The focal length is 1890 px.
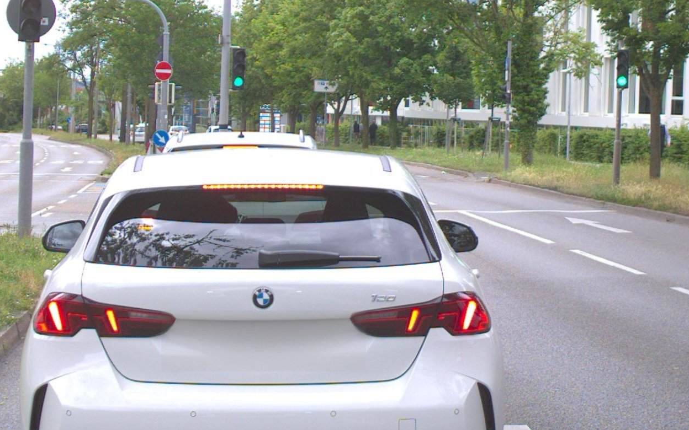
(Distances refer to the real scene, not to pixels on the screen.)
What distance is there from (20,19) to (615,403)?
42.7 feet

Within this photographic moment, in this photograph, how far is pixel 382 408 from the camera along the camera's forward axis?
6518 millimetres

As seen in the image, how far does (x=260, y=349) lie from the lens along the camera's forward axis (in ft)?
21.4

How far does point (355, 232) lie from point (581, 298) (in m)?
12.3

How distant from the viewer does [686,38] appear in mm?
44981

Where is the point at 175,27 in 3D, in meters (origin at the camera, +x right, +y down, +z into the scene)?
(-5.79, -6.40, 64.75)

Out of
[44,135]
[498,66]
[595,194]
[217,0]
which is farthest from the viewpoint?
[217,0]

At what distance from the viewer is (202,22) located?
65434mm

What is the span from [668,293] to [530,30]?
45977mm

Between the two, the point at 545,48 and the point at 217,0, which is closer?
the point at 545,48

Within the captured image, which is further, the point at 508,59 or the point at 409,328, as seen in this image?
the point at 508,59

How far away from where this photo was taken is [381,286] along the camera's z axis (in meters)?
6.51

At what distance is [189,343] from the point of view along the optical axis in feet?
21.4

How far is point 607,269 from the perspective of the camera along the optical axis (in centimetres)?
2233

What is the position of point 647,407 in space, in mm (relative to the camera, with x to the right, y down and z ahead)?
(1752, 1109, 11014)

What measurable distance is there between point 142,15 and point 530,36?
533 inches

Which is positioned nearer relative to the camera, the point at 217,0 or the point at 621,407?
the point at 621,407

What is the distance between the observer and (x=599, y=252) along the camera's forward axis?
25430 millimetres

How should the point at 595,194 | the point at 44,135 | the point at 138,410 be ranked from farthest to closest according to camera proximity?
the point at 595,194 → the point at 44,135 → the point at 138,410

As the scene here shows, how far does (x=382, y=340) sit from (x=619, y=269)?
1608cm

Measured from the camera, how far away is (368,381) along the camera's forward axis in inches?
259

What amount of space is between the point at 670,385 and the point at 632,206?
86.8 ft

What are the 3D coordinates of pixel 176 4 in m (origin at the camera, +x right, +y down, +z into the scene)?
(-5.87, -7.32, 65.87)
